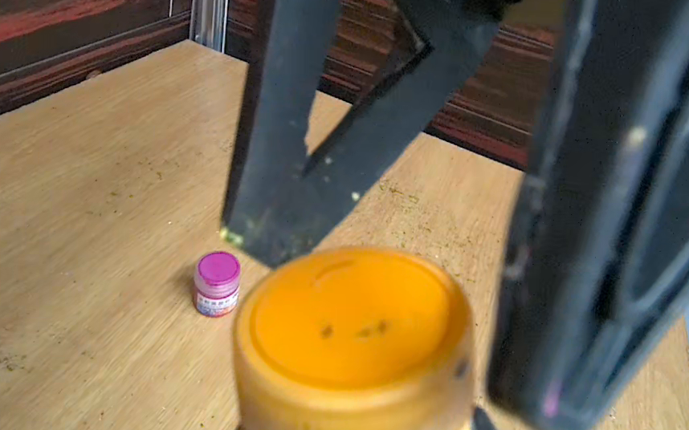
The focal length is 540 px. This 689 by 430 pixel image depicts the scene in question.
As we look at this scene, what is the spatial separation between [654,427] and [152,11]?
27.14 inches

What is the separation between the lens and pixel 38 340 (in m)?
0.380

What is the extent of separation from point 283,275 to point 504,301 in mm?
32

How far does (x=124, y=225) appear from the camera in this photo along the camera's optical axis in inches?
18.73

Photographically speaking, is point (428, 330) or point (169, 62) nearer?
point (428, 330)

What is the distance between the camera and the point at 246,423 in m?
0.077

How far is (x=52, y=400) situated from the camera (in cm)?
35.3

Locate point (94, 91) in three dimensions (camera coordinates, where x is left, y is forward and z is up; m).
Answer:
(0.290, 0.620, 0.137)

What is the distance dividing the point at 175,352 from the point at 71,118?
0.311 metres

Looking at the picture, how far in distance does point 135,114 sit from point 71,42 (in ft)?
0.355

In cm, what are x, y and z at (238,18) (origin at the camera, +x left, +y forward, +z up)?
(15.7, 77.7, 27.7)

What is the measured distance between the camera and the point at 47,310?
15.71 inches

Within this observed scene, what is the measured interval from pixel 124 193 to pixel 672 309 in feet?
1.637

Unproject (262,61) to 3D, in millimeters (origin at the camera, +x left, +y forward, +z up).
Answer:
(15, 97, 27)

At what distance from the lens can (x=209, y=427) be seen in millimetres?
360

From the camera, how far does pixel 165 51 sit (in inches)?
28.80

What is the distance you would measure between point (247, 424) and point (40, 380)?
342 mm

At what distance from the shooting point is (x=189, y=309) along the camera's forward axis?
16.61 inches

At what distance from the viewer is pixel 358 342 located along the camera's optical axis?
73mm
